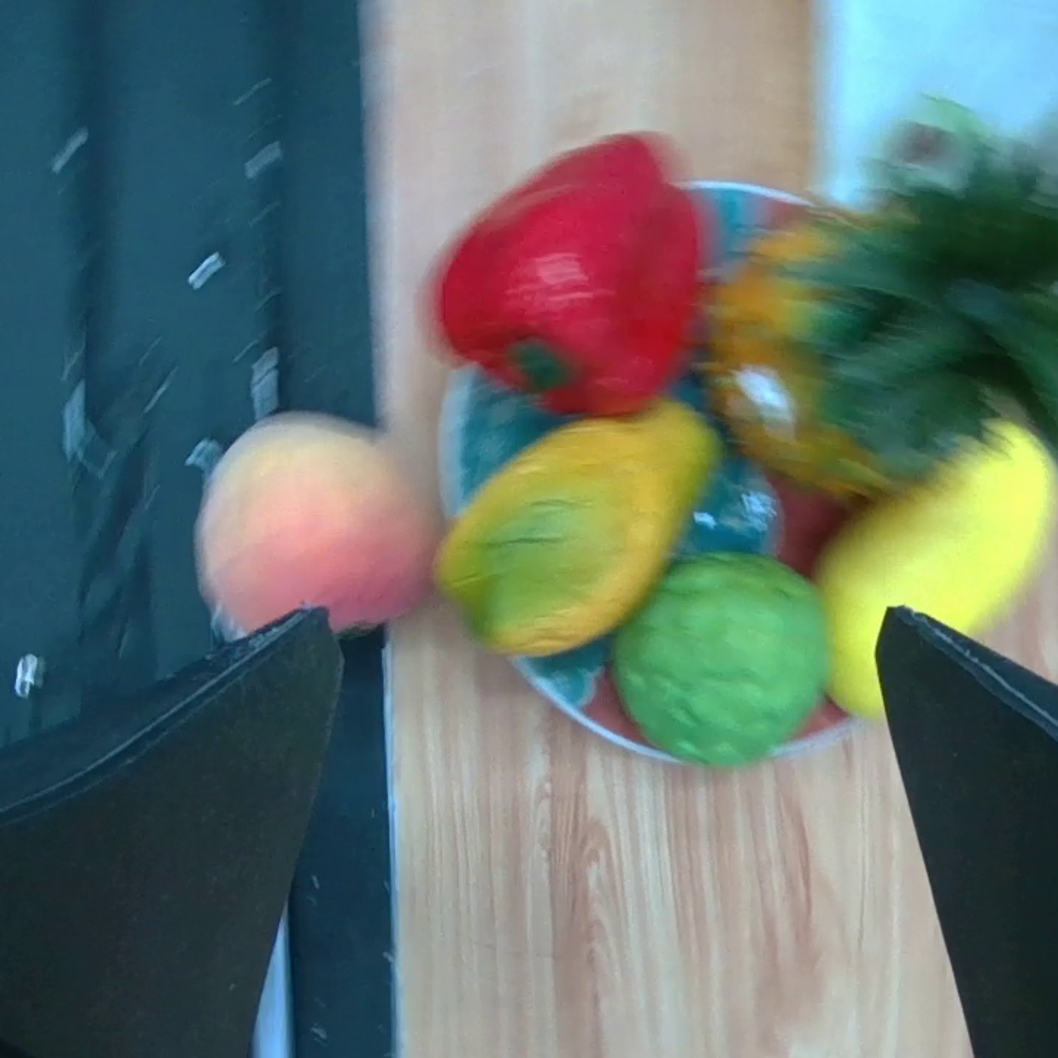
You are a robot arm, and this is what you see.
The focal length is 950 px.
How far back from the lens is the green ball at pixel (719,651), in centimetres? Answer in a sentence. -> The estimated depth of the green ball at pixel (719,651) from the camera is 29.6 centimetres.
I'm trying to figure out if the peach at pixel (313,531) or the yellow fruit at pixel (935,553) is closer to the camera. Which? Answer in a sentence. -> When the peach at pixel (313,531) and the yellow fruit at pixel (935,553) are compared by distance to the camera, the closer is the peach.
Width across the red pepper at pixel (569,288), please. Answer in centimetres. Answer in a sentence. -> A gripper closing on the red pepper at pixel (569,288) needs an opening of about 7.9 centimetres.
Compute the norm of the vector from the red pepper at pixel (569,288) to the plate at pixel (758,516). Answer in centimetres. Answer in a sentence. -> A straight line from the red pepper at pixel (569,288) to the plate at pixel (758,516) would be 13.3 centimetres long.
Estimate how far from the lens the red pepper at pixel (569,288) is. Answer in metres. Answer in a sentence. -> The depth of the red pepper at pixel (569,288) is 0.265 metres.
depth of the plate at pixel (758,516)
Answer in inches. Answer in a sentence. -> The plate at pixel (758,516) sits 14.2 inches from the camera.
